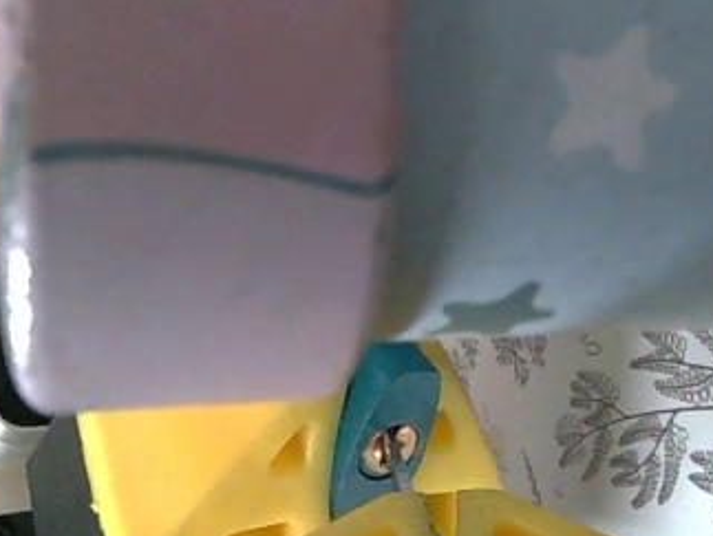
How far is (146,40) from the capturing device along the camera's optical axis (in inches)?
1.81

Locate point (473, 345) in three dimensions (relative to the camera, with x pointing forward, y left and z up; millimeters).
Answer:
(227, -31, -20)

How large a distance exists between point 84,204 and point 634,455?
0.129 metres

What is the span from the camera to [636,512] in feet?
0.505

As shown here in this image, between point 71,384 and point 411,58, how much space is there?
28 mm

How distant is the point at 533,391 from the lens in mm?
192

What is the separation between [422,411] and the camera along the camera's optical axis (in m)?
0.107

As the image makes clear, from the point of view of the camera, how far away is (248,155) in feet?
0.156

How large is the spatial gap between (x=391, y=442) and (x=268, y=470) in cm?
1.5

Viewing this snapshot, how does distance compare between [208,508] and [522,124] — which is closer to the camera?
[522,124]

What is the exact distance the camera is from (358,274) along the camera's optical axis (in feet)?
0.171

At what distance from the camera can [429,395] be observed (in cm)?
10.6

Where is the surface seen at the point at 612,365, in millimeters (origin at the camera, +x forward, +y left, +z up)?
(157, -47, -18)

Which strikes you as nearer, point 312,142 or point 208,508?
point 312,142

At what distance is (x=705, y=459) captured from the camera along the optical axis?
13.1cm

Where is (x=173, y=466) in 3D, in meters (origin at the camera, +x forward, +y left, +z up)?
(0.106, 0.021, -0.023)

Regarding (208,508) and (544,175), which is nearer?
(544,175)

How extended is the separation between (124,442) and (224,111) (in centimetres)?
7.4

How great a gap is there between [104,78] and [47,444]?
0.102 metres

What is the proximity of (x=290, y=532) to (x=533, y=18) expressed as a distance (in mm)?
78

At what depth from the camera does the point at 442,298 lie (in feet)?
0.190
